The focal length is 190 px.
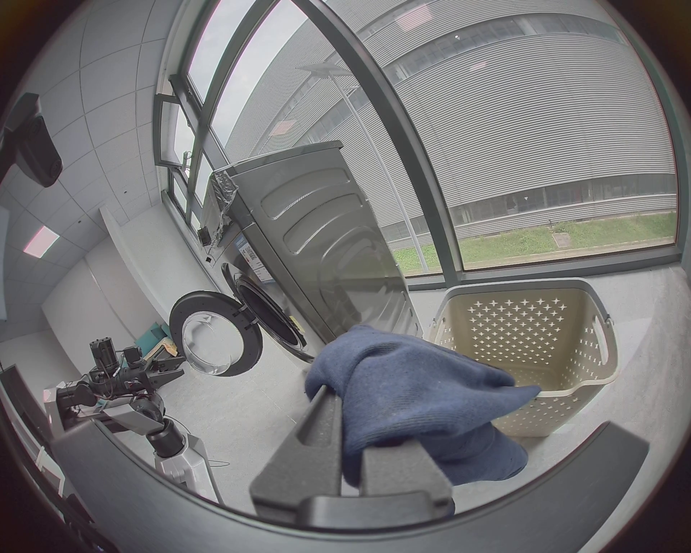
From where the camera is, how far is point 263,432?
27.07 inches

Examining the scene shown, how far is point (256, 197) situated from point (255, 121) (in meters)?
1.24

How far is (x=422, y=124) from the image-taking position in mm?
584

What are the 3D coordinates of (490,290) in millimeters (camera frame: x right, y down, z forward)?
(349, 35, 384)

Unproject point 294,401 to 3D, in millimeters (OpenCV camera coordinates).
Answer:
(-256, 624, 797)

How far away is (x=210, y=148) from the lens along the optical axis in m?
1.28

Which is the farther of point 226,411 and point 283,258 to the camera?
point 226,411

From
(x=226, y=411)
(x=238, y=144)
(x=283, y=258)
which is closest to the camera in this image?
(x=283, y=258)

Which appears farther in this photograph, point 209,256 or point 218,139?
point 218,139

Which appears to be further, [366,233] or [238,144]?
[238,144]

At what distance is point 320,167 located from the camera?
17.16 inches

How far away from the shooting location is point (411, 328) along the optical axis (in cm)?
69.3

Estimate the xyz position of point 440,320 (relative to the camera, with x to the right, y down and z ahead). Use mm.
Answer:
(228, 109, 419)

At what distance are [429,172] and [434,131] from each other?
0.17m

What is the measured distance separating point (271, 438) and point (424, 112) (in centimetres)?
152.6

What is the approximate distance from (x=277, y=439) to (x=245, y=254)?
2.727ft

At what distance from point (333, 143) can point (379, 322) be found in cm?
54.6

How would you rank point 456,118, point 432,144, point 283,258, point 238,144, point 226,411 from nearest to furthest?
point 283,258 < point 456,118 < point 432,144 < point 226,411 < point 238,144

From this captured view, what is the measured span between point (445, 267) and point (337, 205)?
62.4 centimetres

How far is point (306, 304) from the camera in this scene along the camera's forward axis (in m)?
0.38

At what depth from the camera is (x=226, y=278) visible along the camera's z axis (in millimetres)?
631

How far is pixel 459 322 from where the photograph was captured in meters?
0.47

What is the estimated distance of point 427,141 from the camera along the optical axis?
61.8 centimetres
